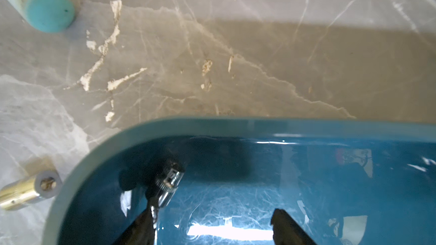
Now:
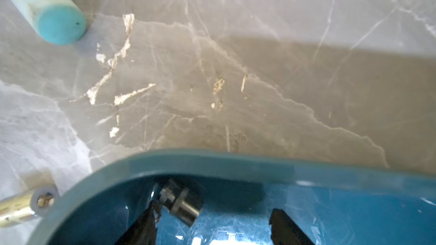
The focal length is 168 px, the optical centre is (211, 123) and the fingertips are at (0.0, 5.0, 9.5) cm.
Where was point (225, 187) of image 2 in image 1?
[217, 160]
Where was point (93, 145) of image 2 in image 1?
[90, 130]
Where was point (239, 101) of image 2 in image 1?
[227, 81]
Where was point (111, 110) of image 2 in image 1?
[105, 95]
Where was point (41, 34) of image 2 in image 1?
[31, 22]
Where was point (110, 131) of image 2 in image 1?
[105, 116]
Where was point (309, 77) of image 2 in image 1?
[290, 55]
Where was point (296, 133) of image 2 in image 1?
[280, 108]
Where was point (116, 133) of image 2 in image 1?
[112, 117]
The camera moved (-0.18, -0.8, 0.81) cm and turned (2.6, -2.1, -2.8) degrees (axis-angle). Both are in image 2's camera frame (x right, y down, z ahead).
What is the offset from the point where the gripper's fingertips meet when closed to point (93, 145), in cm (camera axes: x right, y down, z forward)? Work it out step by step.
Match in image 1: (90, 130)
Lens distortion: small
Without the rotation = (90, 130) rotated by (-2.6, 2.1, 2.8) degrees = (99, 132)
Shift in y = 132 - 145 = -13 px
Pixels from centre = 132 - 123 = 9 px
Depth = (focal length · move down - pixels from centre · move ahead) / shift = (168 · (-0.8) - 9 · 0.81) / (-13) = (-134.4 - 7.29) / (-13) = -141.69 / (-13) = 10.9 cm
Right of the camera = (x - centre x) · depth / focal length = (93 - 211) · 10.9 / 168 = -7.7 cm
Down from the camera = (y - centre y) · depth / focal length = (145 - 123) · 10.9 / 168 = 1.4 cm
From the fingertips = (right, down, depth) - fingertips = (-7.7, 1.4, 10.9) - (0.0, 5.0, 9.5) = (-7.7, -3.6, 1.4) cm
Between the fingers? no
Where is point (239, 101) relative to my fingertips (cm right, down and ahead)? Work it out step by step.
Match in image 1: (227, 81)
Lens distortion: small, but non-square pixels can throw off triangulation
Depth by eye ≈ 10.7 cm
Right of the camera = (x - centre x) · depth / focal length = (239 - 211) · 10.7 / 168 = 1.8 cm
Down from the camera = (y - centre y) · depth / focal length = (101 - 123) · 10.7 / 168 = -1.4 cm
From the fingertips = (right, down, depth) - fingertips = (1.8, -1.4, 10.7) - (0.0, 5.0, 9.5) = (1.8, -6.4, 1.2) cm
Between the fingers? no
